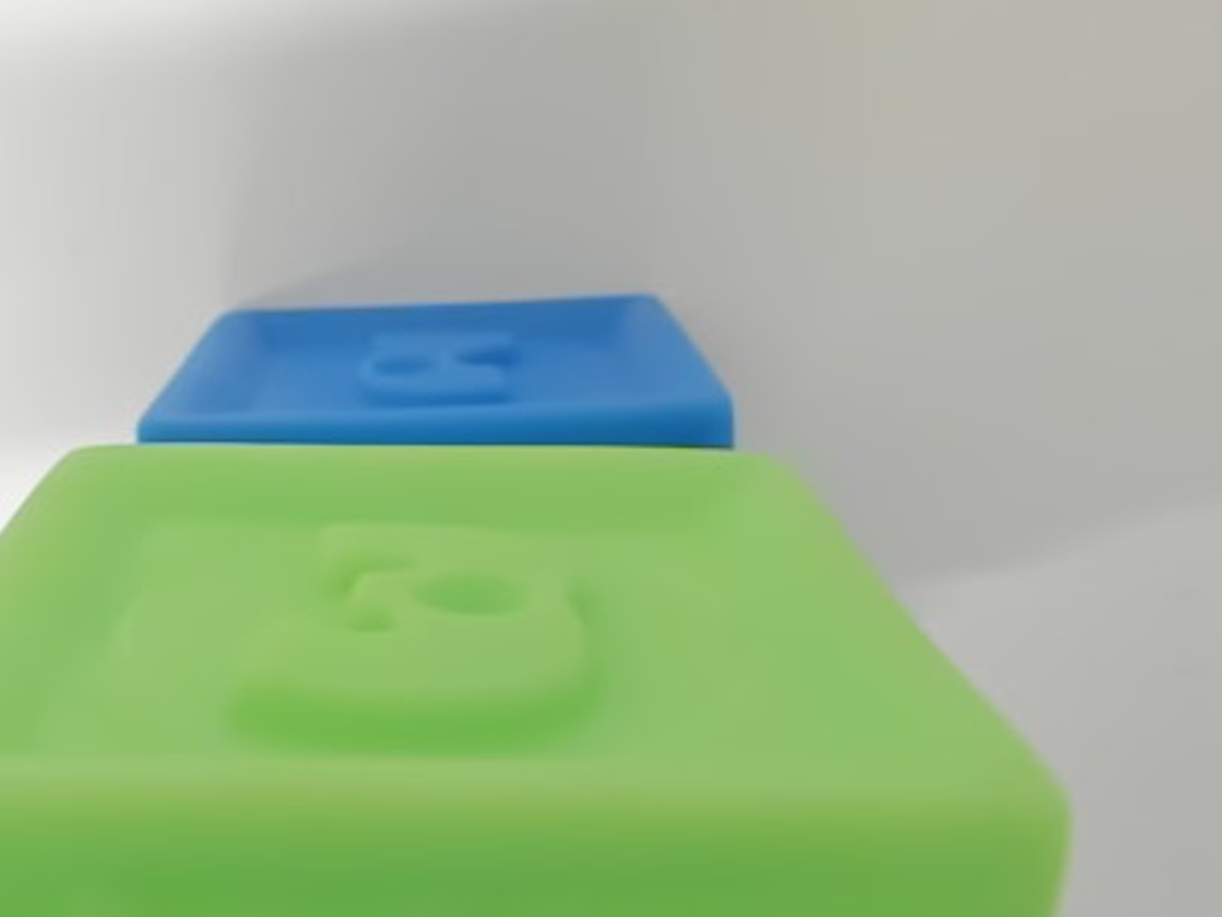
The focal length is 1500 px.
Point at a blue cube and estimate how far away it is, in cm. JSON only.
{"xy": [523, 372], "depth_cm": 14.8}
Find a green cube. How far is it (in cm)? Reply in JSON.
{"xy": [339, 826], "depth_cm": 7.2}
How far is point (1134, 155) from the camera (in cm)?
17.4
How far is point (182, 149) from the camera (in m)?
0.174
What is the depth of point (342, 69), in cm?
17.2
